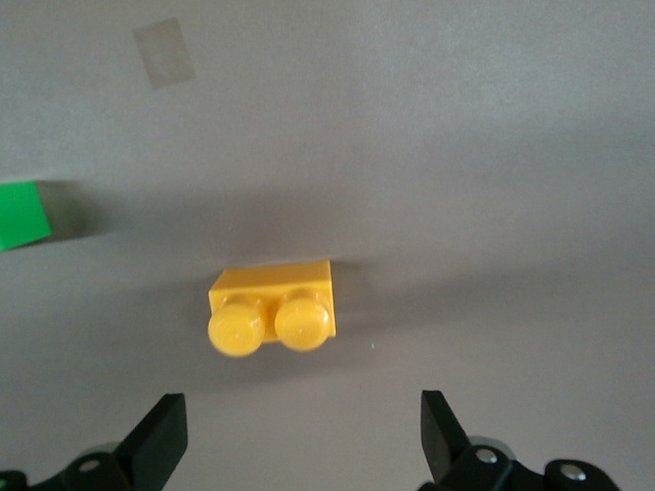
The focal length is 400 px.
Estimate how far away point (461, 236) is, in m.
0.234
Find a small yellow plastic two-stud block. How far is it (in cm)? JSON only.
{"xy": [267, 304], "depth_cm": 20.2}
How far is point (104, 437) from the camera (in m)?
0.255
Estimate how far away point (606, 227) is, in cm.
23.7
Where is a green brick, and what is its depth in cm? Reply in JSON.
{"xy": [24, 222], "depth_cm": 20.3}
